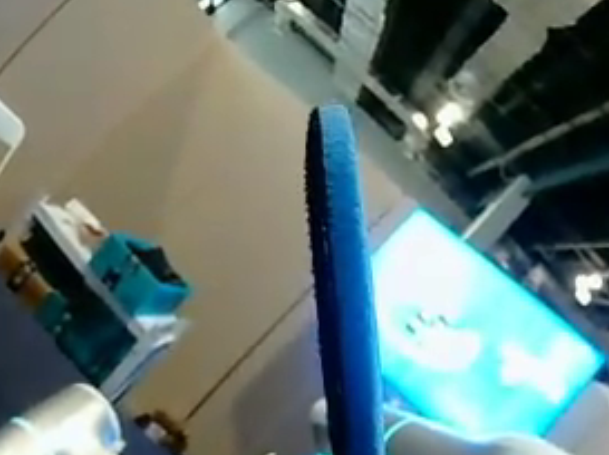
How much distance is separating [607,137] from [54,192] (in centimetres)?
675.6

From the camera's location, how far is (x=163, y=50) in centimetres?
251.2

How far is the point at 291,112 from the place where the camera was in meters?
2.474

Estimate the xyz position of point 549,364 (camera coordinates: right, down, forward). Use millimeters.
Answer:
(910, 501, 1536)

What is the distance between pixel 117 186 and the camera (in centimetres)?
250.7

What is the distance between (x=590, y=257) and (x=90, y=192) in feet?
28.258

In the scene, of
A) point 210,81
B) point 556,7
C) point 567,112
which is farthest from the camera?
point 567,112

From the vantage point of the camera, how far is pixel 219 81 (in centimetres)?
255.7

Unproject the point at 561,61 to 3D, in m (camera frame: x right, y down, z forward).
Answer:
(3.409, -2.413, 5.544)

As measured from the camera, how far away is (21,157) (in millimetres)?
2294

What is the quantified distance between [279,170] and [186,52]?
965 millimetres

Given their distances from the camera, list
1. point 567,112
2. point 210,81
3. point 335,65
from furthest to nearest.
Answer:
point 335,65
point 567,112
point 210,81

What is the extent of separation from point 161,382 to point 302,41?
9486 mm

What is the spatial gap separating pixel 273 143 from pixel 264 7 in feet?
30.765

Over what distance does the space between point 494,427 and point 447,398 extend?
218mm

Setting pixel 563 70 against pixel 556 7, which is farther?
pixel 563 70

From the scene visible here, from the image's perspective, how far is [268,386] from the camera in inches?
86.07

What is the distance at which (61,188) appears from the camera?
8.410 ft

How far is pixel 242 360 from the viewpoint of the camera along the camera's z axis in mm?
2268

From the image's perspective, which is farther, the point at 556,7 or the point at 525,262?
the point at 525,262

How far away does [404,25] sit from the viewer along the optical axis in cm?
759.0

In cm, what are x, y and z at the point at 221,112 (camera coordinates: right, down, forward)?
(-46.0, -63.1, 251.8)

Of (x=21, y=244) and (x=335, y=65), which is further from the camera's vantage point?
(x=335, y=65)
